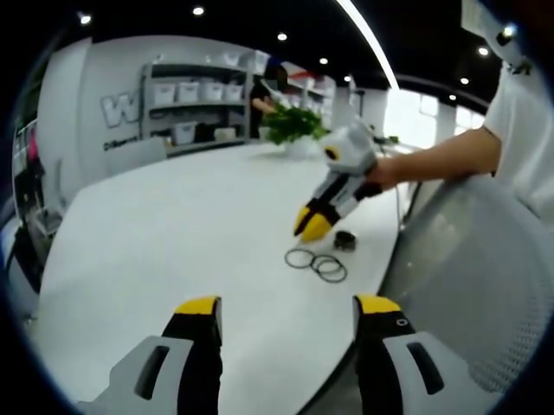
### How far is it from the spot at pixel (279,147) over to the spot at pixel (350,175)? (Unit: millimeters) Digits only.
1110

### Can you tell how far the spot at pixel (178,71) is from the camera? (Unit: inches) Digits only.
61.6

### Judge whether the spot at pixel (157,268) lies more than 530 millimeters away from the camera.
no

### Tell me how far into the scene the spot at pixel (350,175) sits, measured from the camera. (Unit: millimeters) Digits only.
271

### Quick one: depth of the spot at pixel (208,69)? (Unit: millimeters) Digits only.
1728

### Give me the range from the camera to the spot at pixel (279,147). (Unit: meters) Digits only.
1.290

